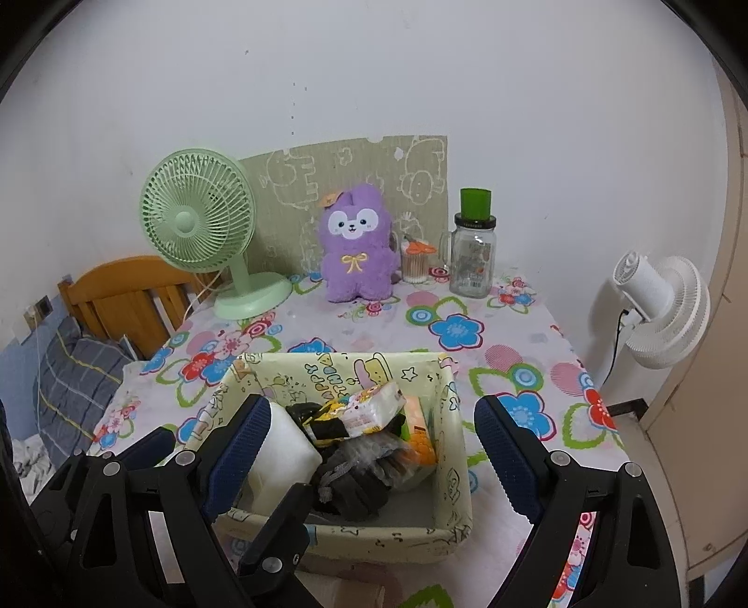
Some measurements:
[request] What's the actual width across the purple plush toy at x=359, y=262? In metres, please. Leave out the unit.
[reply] 0.120
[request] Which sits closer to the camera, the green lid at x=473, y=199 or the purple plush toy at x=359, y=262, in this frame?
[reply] green lid
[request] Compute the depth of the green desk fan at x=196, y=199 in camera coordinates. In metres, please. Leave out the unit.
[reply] 0.341
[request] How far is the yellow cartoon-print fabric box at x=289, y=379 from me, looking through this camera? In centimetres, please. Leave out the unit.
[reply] 25.5
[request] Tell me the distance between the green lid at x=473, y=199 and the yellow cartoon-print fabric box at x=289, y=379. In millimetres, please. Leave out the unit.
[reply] 371
